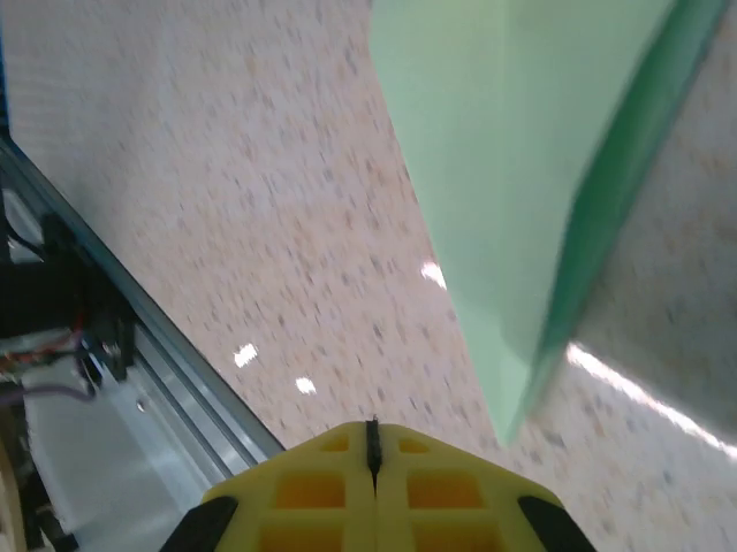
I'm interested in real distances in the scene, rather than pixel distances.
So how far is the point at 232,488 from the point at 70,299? It's about 37.3 centimeters.
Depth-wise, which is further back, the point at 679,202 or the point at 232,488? The point at 679,202 is further away.
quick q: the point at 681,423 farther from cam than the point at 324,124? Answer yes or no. no
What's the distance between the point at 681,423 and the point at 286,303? roughly 14.9 centimeters
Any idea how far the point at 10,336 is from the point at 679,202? My estimate is 41.8 centimeters.
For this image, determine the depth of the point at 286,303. 20.1 centimeters, roughly.
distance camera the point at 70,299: Maybe 36.4 centimeters.
